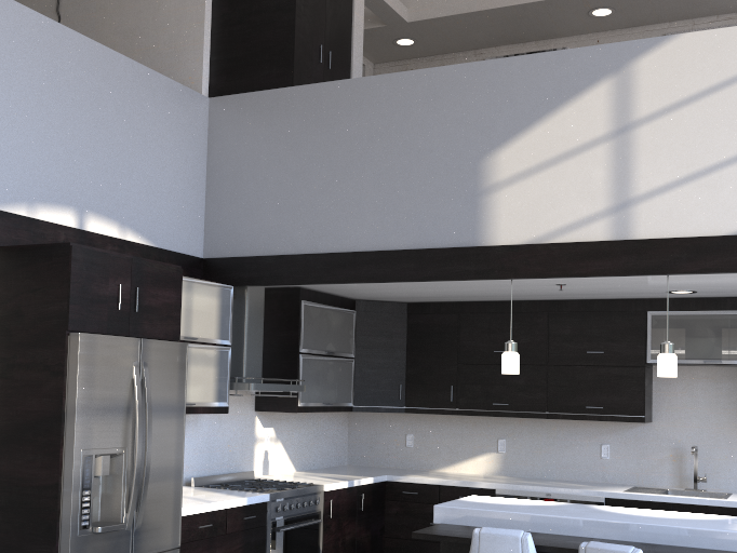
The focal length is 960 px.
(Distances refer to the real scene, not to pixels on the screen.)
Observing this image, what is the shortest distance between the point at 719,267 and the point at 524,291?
1990 millimetres

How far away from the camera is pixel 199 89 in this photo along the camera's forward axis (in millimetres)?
6560

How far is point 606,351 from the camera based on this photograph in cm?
719

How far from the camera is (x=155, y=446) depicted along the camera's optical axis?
4.79 meters

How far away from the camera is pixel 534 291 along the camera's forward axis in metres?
6.86

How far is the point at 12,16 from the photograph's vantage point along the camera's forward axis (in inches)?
195

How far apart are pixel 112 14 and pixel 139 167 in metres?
1.72

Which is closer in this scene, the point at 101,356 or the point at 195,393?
the point at 101,356

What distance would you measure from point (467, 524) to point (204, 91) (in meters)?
3.47

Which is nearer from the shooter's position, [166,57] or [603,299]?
[166,57]

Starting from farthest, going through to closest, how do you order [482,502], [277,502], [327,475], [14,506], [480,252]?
1. [327,475]
2. [277,502]
3. [480,252]
4. [482,502]
5. [14,506]

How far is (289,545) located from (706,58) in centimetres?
376

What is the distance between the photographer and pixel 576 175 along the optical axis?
542 centimetres

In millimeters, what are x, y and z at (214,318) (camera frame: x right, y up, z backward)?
(-957, -259, -5913)

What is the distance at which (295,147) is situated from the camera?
20.4ft

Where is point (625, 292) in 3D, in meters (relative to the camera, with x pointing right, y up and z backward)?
(1.79, -0.11, -6.78)

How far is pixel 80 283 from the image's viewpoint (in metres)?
4.44

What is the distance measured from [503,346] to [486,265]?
211 centimetres

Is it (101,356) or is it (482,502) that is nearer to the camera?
(101,356)

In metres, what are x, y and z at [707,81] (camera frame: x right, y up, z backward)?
(1.78, 1.02, -5.19)

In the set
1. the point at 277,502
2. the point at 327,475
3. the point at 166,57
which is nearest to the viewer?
the point at 277,502

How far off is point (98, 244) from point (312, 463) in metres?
3.09

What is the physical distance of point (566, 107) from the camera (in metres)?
5.49
